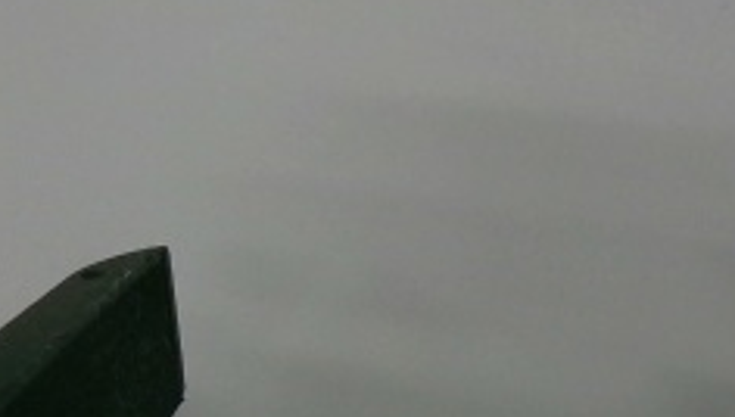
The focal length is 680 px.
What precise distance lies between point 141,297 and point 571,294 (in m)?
0.076

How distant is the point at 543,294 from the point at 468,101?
0.052 metres

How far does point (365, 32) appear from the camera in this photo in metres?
0.171

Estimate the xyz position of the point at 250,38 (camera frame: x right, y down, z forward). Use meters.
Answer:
(-0.029, -0.042, 0.174)

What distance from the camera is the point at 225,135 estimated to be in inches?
6.07

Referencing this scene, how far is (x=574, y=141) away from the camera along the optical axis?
5.59 inches

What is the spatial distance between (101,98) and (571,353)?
12.2 cm

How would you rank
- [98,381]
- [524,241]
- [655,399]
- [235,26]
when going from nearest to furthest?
1. [98,381]
2. [655,399]
3. [524,241]
4. [235,26]

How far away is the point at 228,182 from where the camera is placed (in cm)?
14.6

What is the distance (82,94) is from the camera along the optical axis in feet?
0.551

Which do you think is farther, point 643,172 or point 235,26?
point 235,26

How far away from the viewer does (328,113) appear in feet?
0.507

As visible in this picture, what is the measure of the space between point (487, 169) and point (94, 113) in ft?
0.302

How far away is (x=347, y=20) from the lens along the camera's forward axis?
0.572 ft

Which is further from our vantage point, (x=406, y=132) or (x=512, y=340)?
(x=406, y=132)

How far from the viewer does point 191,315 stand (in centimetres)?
12.7

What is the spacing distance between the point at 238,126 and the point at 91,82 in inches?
1.65

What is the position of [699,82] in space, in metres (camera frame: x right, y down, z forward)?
(0.075, -0.029, 0.148)

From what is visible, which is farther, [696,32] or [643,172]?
[696,32]

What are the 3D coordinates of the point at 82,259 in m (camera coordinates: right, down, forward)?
(-0.056, 0.010, 0.138)

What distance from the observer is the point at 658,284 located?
119mm

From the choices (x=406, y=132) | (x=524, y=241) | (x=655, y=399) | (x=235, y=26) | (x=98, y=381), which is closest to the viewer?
(x=98, y=381)

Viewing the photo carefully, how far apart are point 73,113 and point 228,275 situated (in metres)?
0.064
